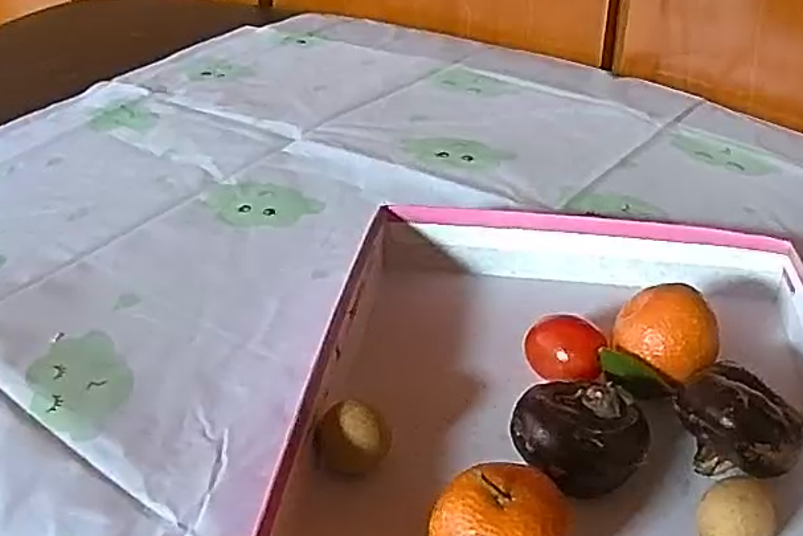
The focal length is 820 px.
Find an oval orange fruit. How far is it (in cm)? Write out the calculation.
Location: (664, 323)
Opposite edges: (626, 301), (717, 352)
Size in pixels = √((717 - 626)² + (352 - 301)²) = 104 px
True size ≈ 3.7 cm
Depth = focal length · true size / size in pixels = 820 · 3.7 / 104 = 29.2 cm
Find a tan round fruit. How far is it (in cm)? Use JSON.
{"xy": [737, 520], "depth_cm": 22.7}
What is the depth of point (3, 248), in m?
0.372
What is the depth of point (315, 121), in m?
0.493
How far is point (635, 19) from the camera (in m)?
0.581
